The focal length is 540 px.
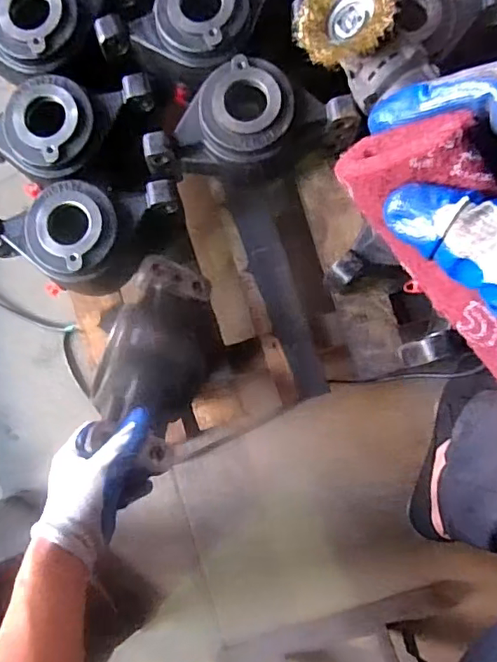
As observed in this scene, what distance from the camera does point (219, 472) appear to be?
0.736 m

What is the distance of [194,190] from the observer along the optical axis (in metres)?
0.734

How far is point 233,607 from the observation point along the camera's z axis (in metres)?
0.706

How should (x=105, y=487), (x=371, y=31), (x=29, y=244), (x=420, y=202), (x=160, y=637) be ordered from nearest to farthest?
1. (x=420, y=202)
2. (x=105, y=487)
3. (x=371, y=31)
4. (x=29, y=244)
5. (x=160, y=637)

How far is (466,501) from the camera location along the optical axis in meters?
0.560

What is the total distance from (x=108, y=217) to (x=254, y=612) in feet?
1.768

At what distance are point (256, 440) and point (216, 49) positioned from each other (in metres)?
0.475

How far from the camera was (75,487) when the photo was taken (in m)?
0.461

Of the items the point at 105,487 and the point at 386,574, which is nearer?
the point at 105,487

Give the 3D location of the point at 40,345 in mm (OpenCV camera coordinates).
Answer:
(-299, 22, 765)

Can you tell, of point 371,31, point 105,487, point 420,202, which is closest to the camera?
point 420,202

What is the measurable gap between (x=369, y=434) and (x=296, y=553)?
0.625 feet

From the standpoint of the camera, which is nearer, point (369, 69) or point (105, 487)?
point (105, 487)

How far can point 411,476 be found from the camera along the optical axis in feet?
2.409

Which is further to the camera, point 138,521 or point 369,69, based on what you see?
point 138,521

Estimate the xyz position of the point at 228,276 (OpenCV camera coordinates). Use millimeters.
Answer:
(-28, -73, 753)

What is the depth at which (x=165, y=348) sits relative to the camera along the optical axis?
21.03 inches

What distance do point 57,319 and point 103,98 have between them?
310mm

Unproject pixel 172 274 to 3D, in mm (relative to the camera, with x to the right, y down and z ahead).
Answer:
(-86, -62, 607)

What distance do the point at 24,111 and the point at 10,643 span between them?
52.0cm

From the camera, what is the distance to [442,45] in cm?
60.9

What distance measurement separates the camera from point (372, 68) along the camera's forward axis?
1.812ft

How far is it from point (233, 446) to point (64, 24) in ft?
1.777
